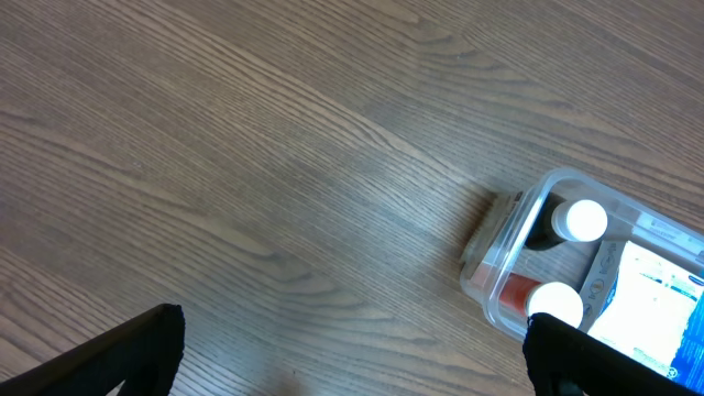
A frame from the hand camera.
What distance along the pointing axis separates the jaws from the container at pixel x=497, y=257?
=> Ignoring sideways offset, the container at pixel x=497, y=257 is ahead of the fingertips along the approach axis by 16.0 centimetres.
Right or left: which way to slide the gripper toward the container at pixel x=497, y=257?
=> In this image, the container at pixel x=497, y=257 sits on the gripper's right.
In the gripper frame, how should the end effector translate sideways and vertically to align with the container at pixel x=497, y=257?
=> The sideways and vertical offset from the gripper's axis to the container at pixel x=497, y=257 is 11.3 centimetres right and 9.2 centimetres down.
